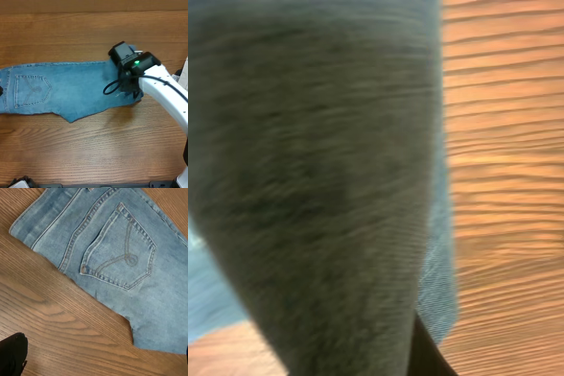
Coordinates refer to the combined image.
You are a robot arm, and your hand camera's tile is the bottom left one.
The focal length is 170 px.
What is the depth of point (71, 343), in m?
0.329
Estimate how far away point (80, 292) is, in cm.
32.0
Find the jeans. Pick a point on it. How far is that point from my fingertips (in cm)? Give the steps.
Where the fingertips would meet: pixel (107, 343), depth ≈ 9.5 cm
Jeans: pixel (150, 292), depth ≈ 37.1 cm
Ahead = object depth - fingertip depth = 37.1 - 9.5 = 27.6 cm
Right of the fingertips ≈ 9.2 cm
Down from the fingertips ≈ -1.3 cm
Total distance = √(ahead² + right² + down²) = √(27.6² + 9.2² + (-1.3)²) = 29.1 cm
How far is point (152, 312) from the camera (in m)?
0.381
